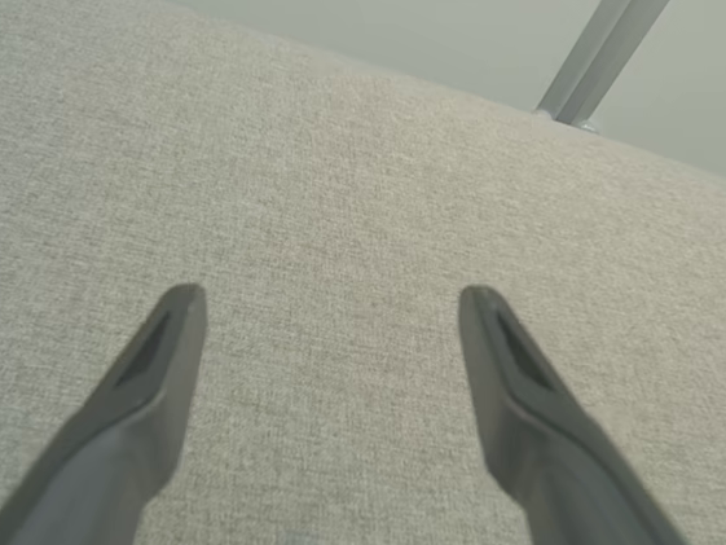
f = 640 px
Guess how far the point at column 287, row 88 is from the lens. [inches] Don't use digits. twelve inches
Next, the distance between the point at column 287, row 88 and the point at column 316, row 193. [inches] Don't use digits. three inches
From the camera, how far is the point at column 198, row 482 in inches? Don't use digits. six inches
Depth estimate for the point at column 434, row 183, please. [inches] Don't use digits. eleven inches
